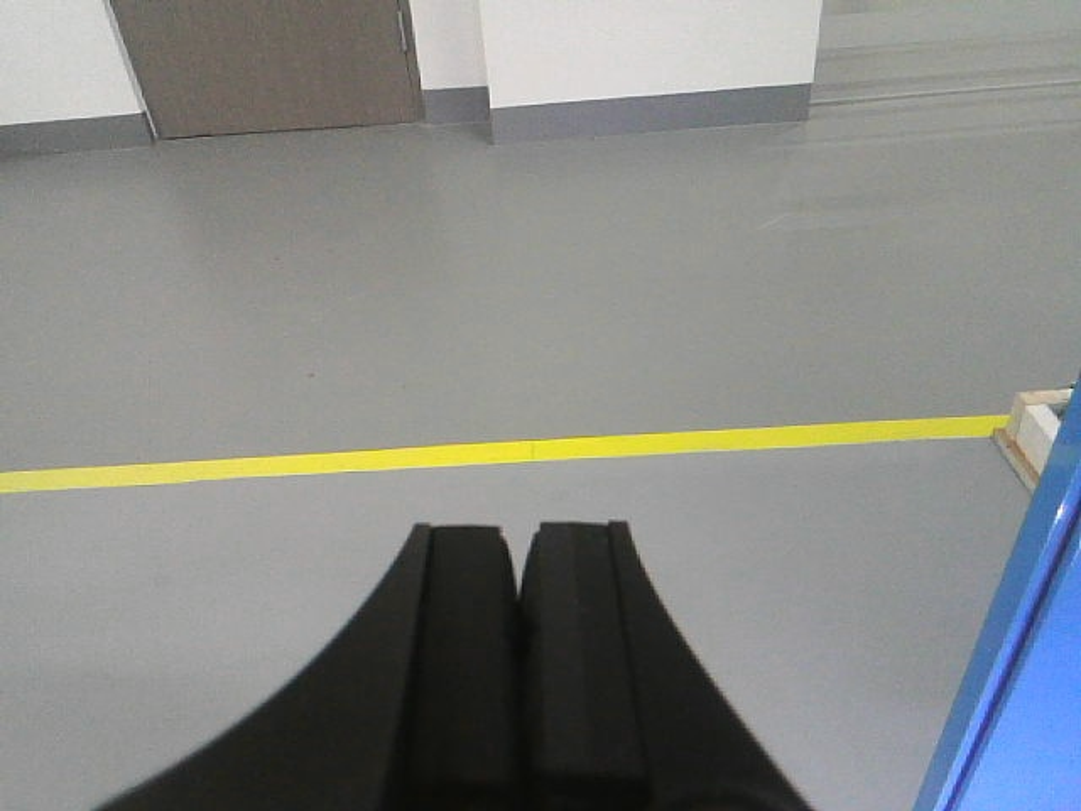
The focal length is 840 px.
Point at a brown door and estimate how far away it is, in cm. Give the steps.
Pixel: (271, 63)
Edge pixels: (132, 69), (418, 69)
Apparent size = 418 - 132 = 286 px
Real size: about 95.0 cm
Distance from the camera = focal length * real size / apparent size = 840 * 95.0 / 286 = 279.0 cm
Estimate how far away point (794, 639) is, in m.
1.111
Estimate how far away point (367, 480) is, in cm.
144.1
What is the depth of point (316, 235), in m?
2.243
